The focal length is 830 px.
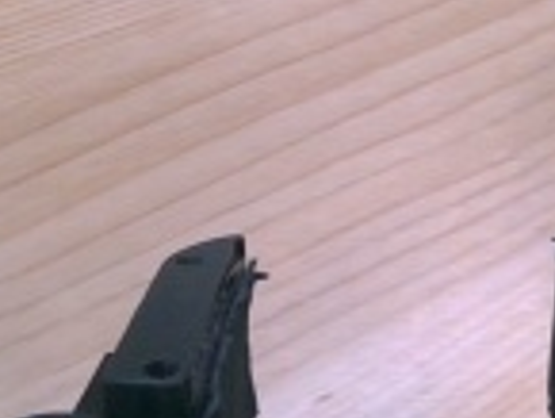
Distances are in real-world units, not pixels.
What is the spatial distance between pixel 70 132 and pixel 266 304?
59mm

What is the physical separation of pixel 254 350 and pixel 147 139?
0.178 ft

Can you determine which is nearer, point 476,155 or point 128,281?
point 128,281

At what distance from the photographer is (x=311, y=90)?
0.19 meters

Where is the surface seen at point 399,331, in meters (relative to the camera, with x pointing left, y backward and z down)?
(-0.025, -0.164, 0.025)

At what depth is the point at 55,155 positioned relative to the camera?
18.2 cm

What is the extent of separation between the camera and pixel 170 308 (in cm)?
8.6

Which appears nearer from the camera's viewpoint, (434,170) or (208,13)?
(434,170)

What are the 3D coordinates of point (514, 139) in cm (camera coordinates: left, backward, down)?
(-5.5, -19.0, -1.6)

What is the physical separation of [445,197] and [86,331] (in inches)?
3.18

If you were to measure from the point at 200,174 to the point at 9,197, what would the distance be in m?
0.04

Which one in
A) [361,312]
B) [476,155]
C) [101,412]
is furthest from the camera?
[476,155]

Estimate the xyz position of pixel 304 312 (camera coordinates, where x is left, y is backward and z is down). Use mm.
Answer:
(-6, -166, 21)

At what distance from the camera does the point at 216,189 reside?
0.18 m

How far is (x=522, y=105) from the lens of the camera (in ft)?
0.64

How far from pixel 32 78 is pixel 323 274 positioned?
80 millimetres

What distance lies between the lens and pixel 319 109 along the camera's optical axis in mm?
191

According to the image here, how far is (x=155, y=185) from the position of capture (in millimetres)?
179

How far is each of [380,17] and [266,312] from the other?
0.08 metres

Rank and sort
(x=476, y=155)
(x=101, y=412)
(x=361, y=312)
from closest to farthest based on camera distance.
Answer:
(x=101, y=412), (x=361, y=312), (x=476, y=155)

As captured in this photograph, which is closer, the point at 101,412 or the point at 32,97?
the point at 101,412

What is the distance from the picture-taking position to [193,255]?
99mm

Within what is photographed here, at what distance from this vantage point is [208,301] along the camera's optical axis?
87 millimetres
